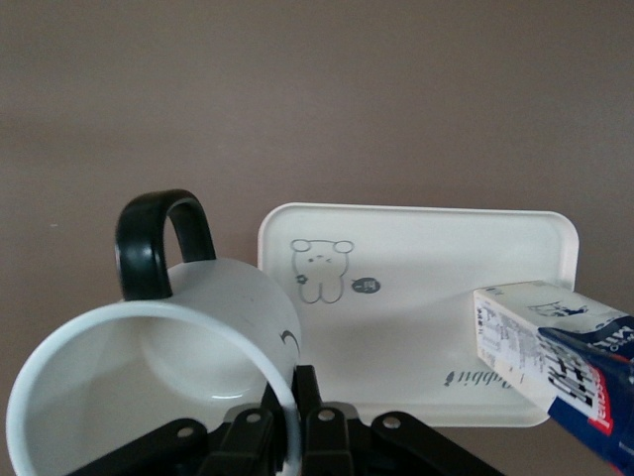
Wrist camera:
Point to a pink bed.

This photo doesn't show any pink bed.

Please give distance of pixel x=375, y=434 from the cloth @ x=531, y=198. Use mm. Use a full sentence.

The camera can't see the cloth from here.

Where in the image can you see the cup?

x=159, y=377

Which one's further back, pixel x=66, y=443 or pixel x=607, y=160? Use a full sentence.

Looking at pixel x=66, y=443 and pixel x=607, y=160, the one further back is pixel x=607, y=160.

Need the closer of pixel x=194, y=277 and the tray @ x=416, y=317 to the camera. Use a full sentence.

In the comparison between pixel x=194, y=277 and the tray @ x=416, y=317, the closer to the camera is pixel x=194, y=277.

